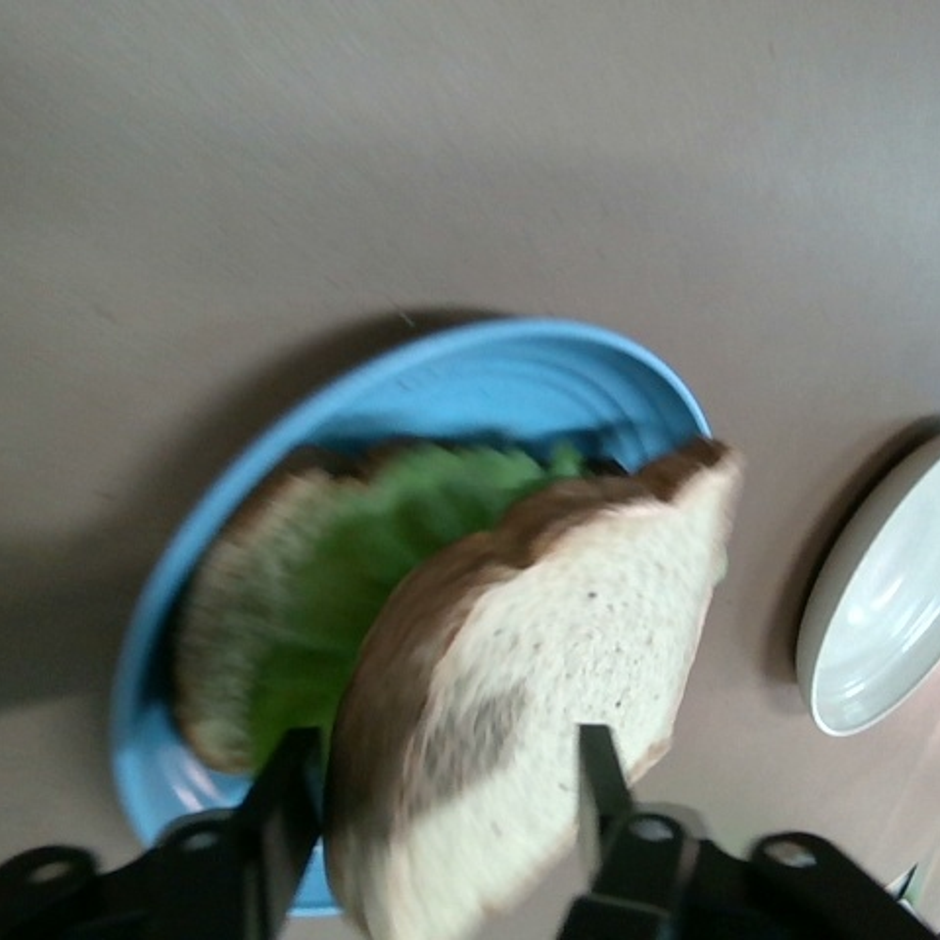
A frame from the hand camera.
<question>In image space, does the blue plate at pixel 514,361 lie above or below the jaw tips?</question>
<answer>above</answer>
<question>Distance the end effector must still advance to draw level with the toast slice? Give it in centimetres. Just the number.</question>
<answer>1.3</answer>
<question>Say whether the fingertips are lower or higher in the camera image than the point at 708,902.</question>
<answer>higher</answer>
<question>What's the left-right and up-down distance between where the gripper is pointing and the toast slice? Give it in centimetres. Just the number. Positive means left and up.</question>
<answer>(4.9, 2.7)</answer>
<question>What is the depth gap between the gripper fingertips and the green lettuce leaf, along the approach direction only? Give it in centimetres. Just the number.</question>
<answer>2.3</answer>
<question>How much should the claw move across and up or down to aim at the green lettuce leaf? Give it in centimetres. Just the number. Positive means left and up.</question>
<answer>(1.9, 3.8)</answer>
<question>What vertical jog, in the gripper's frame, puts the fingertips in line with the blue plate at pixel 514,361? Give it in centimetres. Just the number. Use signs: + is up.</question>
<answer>9.0</answer>
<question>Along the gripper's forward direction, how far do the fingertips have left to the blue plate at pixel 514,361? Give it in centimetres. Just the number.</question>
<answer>5.0</answer>
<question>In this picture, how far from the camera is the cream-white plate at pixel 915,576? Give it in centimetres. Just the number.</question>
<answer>46.2</answer>
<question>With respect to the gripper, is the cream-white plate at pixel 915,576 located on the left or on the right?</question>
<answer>right</answer>
